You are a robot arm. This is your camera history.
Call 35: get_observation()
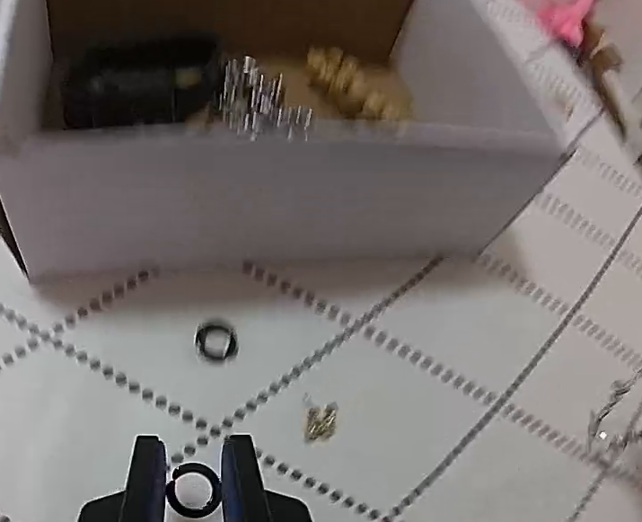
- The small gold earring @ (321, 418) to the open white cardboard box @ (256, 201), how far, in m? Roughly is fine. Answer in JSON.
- {"value_m": 0.07}
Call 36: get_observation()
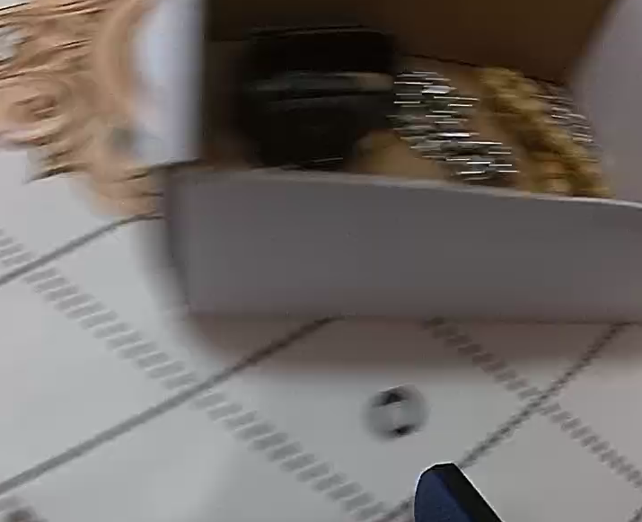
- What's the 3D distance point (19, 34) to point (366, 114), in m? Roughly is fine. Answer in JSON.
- {"value_m": 0.15}
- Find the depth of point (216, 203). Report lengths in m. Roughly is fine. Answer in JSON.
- {"value_m": 0.10}
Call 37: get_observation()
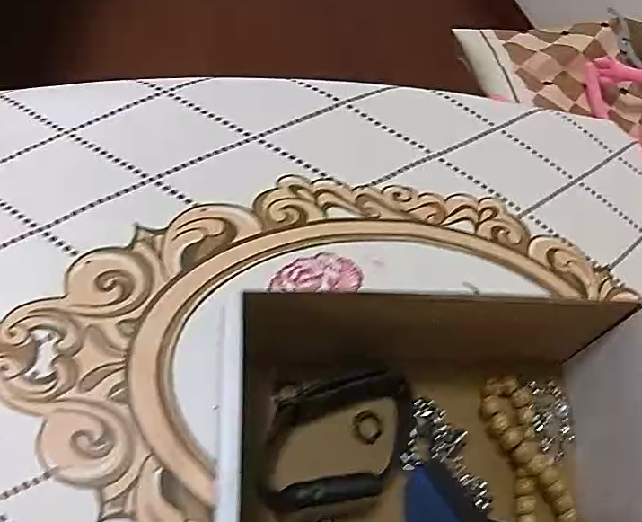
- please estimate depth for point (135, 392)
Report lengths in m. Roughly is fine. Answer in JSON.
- {"value_m": 0.22}
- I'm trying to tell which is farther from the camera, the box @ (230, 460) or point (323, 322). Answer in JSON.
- {"value": "point (323, 322)"}
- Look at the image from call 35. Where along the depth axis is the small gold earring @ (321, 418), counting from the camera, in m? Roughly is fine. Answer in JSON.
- {"value_m": 0.18}
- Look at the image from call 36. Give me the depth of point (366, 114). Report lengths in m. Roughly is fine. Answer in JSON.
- {"value_m": 0.17}
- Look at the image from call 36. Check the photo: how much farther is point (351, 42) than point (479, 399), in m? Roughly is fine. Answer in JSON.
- {"value_m": 0.04}
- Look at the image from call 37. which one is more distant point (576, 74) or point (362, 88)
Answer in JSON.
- {"value": "point (576, 74)"}
